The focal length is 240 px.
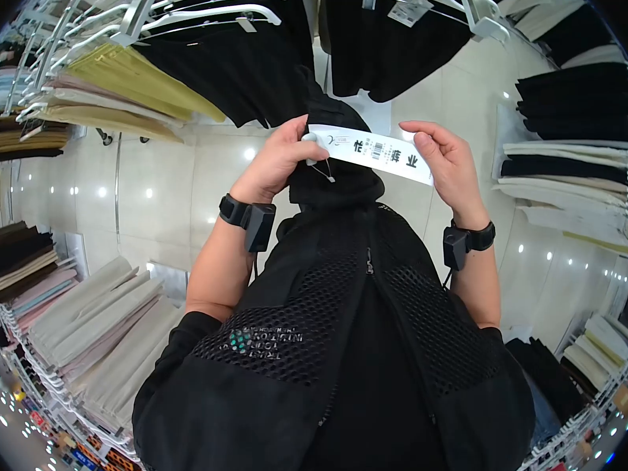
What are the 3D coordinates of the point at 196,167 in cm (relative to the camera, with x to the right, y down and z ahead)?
(-77.3, -45.6, 142.9)

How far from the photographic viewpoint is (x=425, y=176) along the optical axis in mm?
287

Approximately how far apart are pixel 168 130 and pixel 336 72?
1.159 metres

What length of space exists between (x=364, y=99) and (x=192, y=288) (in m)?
1.390

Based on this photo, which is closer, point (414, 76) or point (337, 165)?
point (337, 165)

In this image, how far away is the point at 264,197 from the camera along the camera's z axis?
33.6 cm

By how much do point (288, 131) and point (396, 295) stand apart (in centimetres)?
23.9

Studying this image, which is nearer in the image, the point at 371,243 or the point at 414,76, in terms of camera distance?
the point at 371,243

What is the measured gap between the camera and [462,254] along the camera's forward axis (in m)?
0.299

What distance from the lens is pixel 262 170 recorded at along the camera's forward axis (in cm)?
29.7

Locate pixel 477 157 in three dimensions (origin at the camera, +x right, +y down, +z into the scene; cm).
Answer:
(109.9, -52.7, 129.8)

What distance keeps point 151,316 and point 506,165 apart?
236.3cm

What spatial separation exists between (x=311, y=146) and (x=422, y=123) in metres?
0.144

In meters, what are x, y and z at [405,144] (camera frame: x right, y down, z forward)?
(0.119, -0.118, 0.284)

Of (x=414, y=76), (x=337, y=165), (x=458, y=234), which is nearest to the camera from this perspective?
(x=458, y=234)

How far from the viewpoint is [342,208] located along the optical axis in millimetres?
376

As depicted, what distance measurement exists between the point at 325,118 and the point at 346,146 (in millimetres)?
45

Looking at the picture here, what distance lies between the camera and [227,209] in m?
0.323

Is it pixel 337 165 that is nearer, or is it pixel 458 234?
pixel 458 234

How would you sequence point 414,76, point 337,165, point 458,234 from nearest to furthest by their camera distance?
1. point 458,234
2. point 337,165
3. point 414,76

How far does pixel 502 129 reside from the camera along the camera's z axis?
47.32 inches

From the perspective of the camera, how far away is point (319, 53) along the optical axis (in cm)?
93.1

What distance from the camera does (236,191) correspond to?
31.9 cm
